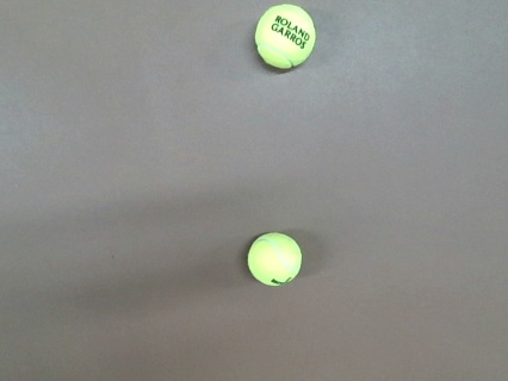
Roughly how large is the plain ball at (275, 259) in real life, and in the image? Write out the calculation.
Actual size ~ 6.8 cm
Edge pixels: (247, 259), (302, 259)
Size in pixels = 302 - 247 = 55 px
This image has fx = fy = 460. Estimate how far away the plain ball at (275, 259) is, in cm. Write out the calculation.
Distance from the camera = focal length * actual size / size in pixels = 460 * 6.8 / 55 = 56.9 cm
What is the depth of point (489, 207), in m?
0.595
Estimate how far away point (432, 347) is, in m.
0.646
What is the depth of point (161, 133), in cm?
58.8
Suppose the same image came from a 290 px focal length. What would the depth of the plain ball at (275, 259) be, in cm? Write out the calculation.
Distance from the camera = focal length * actual size / size in pixels = 290 * 6.8 / 55 = 35.9 cm
